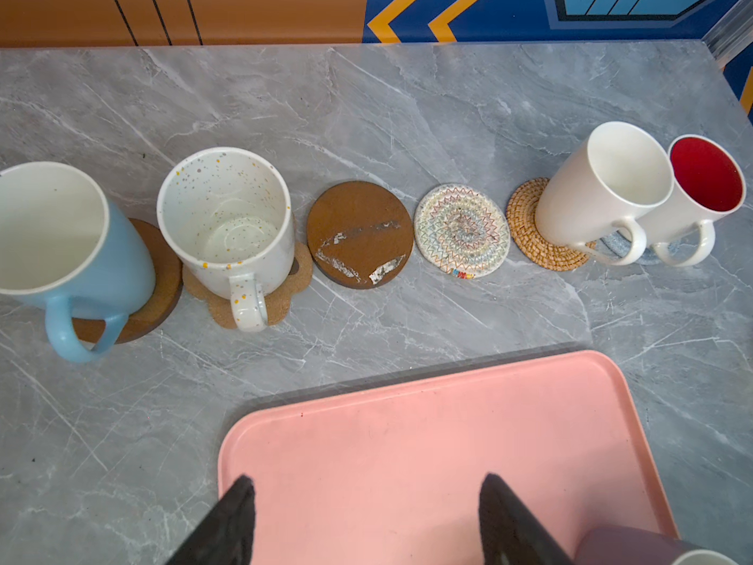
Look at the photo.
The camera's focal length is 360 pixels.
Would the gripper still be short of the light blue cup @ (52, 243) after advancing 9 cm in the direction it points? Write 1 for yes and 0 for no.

1

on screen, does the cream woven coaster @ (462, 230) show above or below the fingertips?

above

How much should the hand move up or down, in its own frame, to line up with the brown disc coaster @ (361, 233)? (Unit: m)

down by 0.026

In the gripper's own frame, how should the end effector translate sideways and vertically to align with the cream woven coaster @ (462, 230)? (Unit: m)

right by 0.104, down by 0.031

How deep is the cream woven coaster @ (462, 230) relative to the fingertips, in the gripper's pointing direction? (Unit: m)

0.311

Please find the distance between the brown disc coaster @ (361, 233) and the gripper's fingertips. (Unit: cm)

28.9

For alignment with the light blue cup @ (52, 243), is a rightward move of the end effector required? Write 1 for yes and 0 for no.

0

